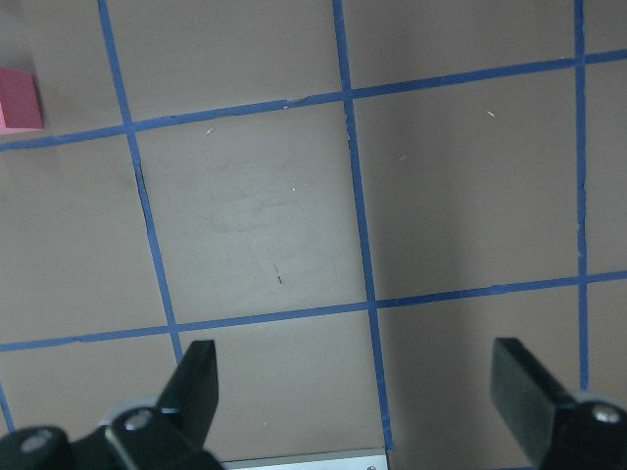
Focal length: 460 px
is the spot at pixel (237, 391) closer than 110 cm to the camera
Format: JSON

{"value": true}

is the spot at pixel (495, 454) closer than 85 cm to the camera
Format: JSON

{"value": true}

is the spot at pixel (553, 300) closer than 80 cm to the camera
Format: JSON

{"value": true}

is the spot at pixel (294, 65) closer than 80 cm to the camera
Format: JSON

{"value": true}

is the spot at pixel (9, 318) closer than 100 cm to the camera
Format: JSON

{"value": true}

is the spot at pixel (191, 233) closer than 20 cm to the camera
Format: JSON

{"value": false}

